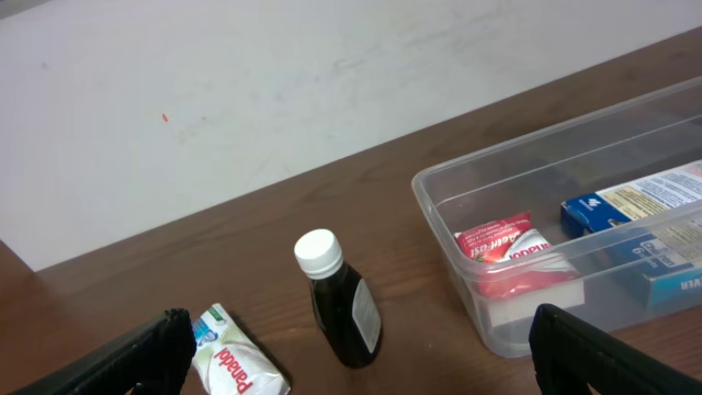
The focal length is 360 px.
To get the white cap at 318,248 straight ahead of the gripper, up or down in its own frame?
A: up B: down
B
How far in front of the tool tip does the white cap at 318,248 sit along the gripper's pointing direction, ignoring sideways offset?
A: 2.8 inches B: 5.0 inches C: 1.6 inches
B
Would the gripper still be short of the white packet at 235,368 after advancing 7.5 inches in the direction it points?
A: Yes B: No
B
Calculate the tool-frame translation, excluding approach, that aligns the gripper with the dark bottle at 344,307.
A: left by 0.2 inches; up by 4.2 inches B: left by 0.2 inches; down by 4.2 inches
B
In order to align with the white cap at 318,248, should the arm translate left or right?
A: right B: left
B
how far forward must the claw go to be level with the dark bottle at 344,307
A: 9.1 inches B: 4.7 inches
B
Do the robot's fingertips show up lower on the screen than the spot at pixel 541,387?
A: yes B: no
B
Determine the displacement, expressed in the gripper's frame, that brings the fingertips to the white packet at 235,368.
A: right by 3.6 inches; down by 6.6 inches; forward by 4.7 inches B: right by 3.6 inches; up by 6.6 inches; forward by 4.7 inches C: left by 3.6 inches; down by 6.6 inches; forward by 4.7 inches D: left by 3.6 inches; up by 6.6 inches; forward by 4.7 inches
C
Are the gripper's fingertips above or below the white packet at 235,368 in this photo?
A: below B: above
B
